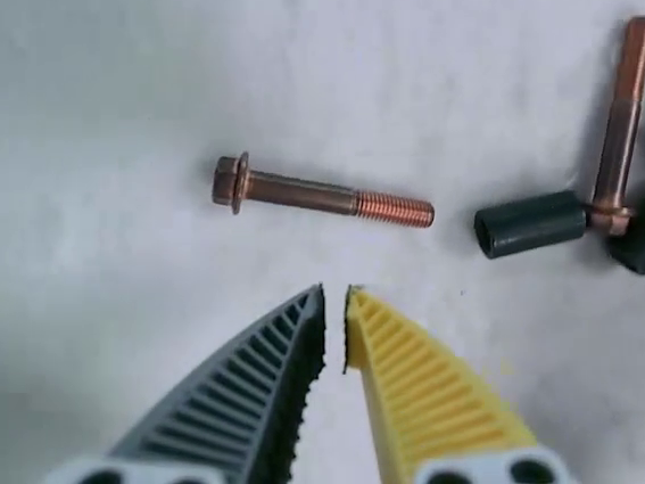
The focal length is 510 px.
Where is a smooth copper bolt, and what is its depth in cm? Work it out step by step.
Pixel: (609, 211)
Endpoints: (607, 233), (636, 18)
Apparent size = √((636 - 607)² + (233 - 18)²) = 217 px
Real size ≈ 8.0 cm
Distance = focal length × real size / apparent size = 510 × 8.0 / 217 = 18.8 cm
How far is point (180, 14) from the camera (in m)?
0.18
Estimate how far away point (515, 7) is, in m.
0.19
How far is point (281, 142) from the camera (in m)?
0.19
